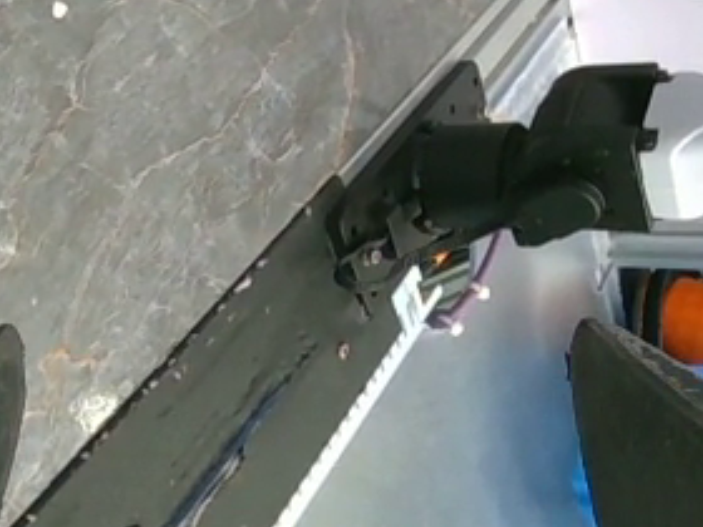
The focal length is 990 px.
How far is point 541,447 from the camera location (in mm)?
789

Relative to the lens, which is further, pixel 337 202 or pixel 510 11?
pixel 510 11

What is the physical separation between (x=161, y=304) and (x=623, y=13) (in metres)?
0.547

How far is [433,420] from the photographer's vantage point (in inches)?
24.89

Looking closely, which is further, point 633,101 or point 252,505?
point 633,101

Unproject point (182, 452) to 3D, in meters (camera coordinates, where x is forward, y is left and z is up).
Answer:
(0.431, 0.074, -0.082)

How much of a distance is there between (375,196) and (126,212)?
0.597ft

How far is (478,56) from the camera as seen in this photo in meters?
0.678

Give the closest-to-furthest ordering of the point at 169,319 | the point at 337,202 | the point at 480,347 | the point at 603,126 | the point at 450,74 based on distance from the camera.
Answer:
the point at 169,319, the point at 603,126, the point at 337,202, the point at 450,74, the point at 480,347

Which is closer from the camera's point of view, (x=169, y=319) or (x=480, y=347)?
(x=169, y=319)

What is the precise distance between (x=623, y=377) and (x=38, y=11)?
294 millimetres

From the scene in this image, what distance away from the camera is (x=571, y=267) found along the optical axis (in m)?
0.837

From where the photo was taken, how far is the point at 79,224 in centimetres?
37.6

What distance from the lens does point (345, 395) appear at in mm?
540

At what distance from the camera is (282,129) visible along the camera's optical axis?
48.8 cm

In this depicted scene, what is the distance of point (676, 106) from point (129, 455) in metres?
0.307

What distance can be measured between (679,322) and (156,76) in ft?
2.163

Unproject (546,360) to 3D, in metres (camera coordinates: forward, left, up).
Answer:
(0.796, -0.154, -0.076)

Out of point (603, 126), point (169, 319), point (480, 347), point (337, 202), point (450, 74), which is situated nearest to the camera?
point (169, 319)

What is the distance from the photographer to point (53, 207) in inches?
14.36

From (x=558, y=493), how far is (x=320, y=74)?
0.462 meters

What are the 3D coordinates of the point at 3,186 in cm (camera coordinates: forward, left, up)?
(34.5, 12.4, 2.7)

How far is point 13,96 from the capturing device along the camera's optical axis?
347 mm
